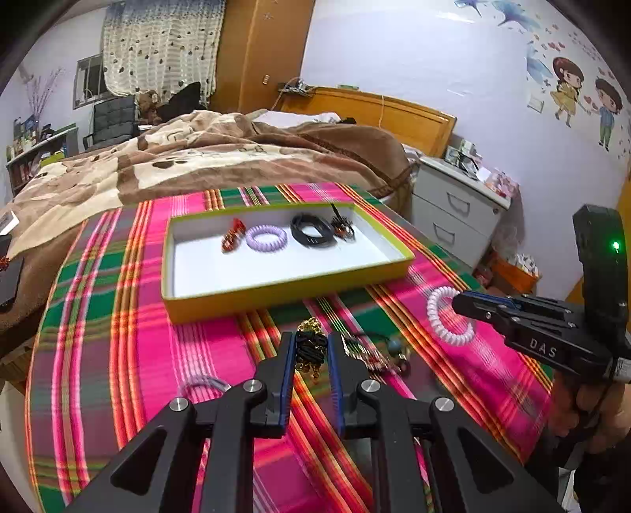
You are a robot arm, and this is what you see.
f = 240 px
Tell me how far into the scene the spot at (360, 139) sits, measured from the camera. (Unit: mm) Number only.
888
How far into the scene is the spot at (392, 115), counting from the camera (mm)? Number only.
1162
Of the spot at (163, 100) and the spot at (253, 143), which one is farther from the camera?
spot at (163, 100)
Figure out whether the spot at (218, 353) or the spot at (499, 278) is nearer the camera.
spot at (218, 353)
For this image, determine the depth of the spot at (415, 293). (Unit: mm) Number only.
283
